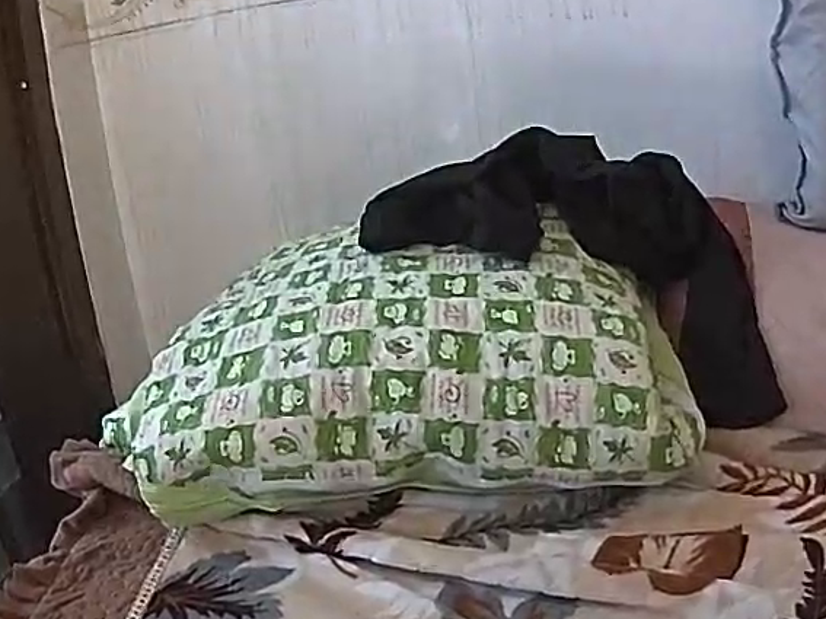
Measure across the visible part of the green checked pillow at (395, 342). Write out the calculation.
True size ≈ 22.1 cm
Endpoints: (388, 254), (408, 487)
Size in pixels = sqrt((408 - 388)^2 + (487 - 254)^2) = 234 px
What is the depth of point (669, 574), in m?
0.678
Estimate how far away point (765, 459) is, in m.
0.816
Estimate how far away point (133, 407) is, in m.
0.826
